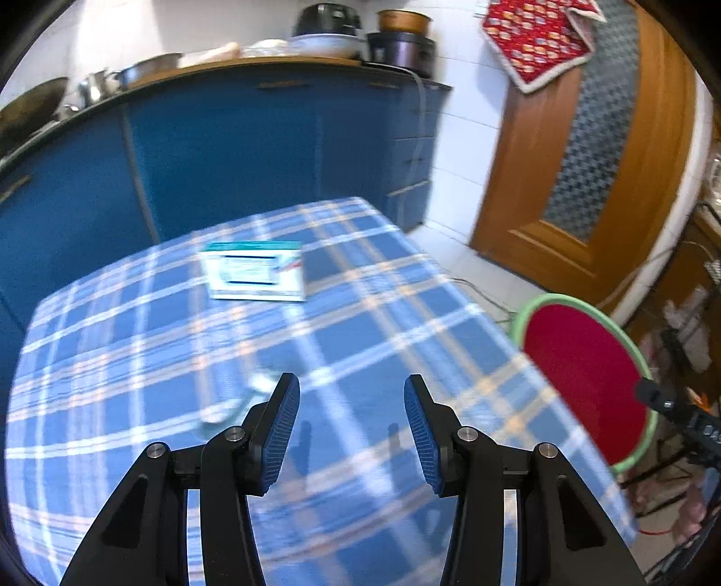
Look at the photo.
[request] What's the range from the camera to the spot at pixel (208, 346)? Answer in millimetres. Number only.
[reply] 203
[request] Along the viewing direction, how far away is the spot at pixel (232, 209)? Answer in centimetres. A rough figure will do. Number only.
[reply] 58
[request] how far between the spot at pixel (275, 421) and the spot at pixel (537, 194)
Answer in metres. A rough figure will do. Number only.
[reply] 1.27
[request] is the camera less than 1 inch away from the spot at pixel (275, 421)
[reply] no
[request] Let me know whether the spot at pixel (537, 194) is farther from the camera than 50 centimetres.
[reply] yes
